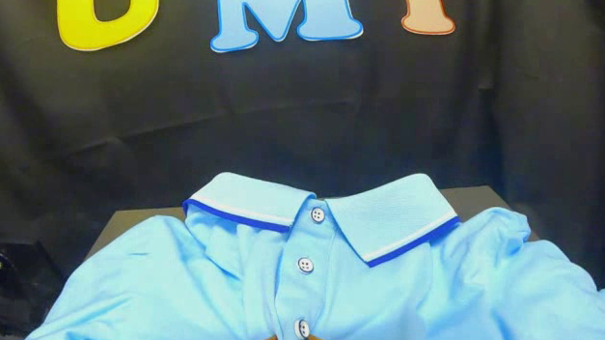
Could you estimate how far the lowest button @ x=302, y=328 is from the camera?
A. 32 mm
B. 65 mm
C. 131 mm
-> C
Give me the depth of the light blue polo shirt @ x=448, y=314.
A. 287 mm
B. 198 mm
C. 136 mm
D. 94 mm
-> C
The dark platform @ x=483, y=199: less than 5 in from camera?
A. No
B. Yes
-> A
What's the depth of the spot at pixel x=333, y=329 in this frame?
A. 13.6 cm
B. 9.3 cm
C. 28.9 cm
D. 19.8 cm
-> A
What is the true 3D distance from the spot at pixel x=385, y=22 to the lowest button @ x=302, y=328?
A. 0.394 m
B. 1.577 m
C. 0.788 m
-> C
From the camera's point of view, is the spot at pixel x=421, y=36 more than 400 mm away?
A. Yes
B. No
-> A
